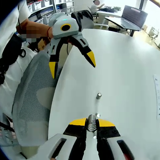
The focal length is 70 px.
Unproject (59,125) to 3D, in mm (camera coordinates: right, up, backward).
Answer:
(-94, -190, -252)

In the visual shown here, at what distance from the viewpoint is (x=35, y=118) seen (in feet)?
0.789

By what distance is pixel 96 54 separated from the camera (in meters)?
0.383

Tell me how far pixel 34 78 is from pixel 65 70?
0.545 ft

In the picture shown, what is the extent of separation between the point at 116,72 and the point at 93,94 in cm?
16.1

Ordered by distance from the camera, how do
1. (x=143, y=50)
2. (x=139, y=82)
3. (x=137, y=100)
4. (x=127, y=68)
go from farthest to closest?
(x=143, y=50), (x=127, y=68), (x=139, y=82), (x=137, y=100)

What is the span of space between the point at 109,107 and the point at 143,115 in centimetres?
19.2

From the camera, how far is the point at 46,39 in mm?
1482

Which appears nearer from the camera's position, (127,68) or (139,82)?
(139,82)

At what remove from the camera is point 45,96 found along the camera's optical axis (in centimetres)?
31.3

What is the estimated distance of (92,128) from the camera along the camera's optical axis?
0.271 ft

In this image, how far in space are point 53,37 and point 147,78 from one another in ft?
1.643

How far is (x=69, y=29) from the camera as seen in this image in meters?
0.161

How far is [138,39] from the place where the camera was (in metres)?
0.446

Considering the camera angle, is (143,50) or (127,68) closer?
(127,68)

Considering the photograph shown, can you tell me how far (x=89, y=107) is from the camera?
26.9 cm

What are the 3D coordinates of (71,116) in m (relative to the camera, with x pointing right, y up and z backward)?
(-0.040, -0.150, -0.262)
